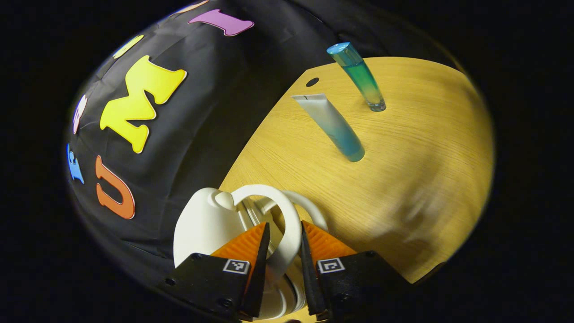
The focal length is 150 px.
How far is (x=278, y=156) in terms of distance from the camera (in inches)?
14.45

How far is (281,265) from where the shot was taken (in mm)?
89

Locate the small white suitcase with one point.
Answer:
(204,224)

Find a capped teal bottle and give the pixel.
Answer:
(358, 76)

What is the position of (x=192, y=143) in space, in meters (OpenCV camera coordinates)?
(-0.334, -0.085, 0.436)

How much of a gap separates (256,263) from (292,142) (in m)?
0.32

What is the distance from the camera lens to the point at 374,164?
7.13 inches

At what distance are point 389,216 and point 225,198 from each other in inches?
8.00

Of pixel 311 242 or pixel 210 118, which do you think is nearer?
pixel 311 242

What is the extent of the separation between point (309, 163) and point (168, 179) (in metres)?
0.53

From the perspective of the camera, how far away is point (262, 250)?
0.09 meters

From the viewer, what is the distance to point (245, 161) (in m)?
0.48

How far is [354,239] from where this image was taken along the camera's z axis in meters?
0.15

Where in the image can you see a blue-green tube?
(332, 128)

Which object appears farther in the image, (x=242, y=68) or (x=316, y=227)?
(x=242, y=68)

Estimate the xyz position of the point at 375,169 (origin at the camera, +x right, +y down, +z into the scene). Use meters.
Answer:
(0.129, 0.009, 0.176)

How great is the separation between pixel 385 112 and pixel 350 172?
0.15 m

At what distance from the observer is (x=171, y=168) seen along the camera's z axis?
41.9 centimetres

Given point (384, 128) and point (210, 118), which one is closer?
point (384, 128)

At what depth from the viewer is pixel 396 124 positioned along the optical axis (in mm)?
177
